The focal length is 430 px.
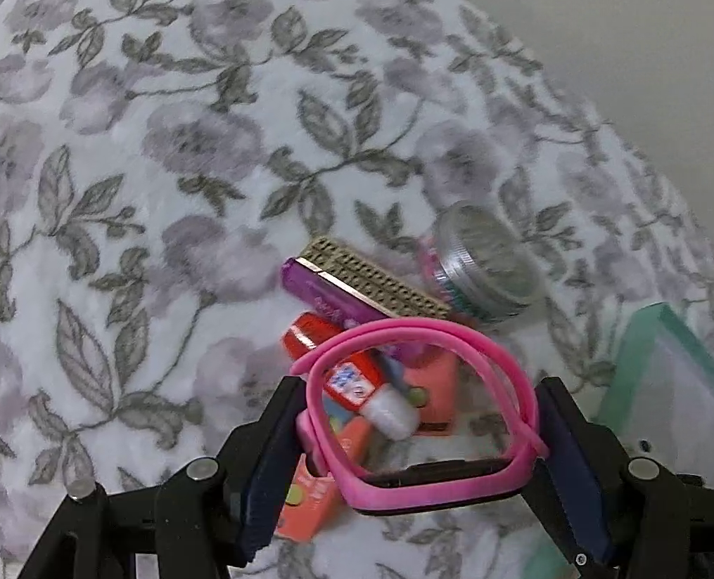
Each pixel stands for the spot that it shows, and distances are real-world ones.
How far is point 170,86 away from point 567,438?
285 millimetres

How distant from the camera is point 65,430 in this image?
7.02 inches

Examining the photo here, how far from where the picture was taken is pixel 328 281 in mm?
218

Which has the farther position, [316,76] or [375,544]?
[316,76]

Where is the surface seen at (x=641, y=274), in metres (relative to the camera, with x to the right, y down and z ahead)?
(0.242, -0.011, 0.312)

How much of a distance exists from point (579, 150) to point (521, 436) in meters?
0.322

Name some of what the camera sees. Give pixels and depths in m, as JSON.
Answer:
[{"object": "pink watch", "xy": [428, 417], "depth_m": 0.214}]

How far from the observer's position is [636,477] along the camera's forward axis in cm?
6.2

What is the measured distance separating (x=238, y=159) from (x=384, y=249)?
0.338ft

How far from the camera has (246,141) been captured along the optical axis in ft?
0.813

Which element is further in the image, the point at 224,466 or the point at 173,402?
the point at 173,402

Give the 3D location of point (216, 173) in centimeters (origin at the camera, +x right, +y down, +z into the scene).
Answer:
(-8.3, -6.6, 23.7)

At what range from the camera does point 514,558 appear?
22.3cm

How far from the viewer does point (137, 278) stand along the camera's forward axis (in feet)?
0.690

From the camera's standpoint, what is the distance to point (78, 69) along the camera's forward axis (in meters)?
0.225

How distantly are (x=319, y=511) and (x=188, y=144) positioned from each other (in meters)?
0.213

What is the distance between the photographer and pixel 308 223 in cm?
24.5

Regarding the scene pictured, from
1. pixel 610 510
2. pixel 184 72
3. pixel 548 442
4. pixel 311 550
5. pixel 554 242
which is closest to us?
pixel 610 510
